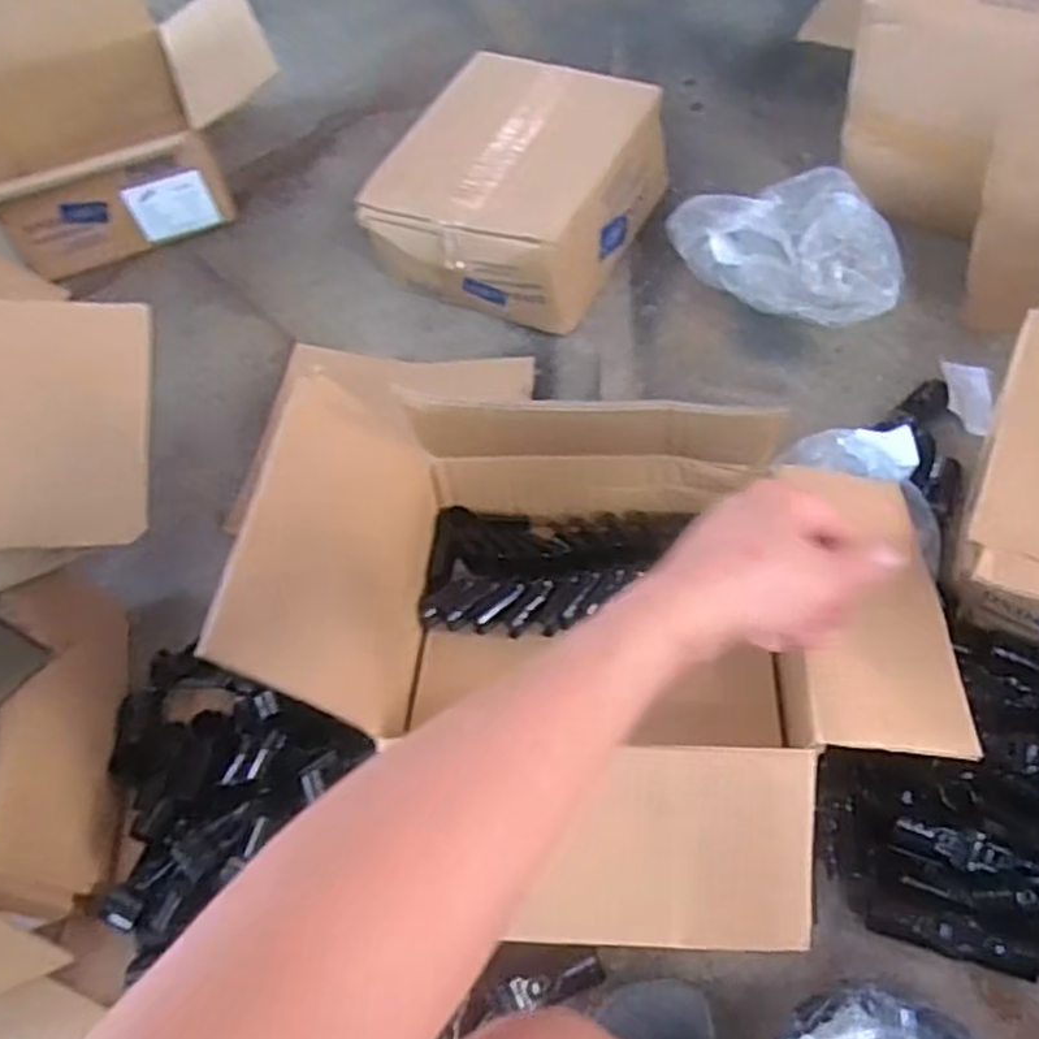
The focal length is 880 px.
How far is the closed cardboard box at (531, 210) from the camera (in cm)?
113.5
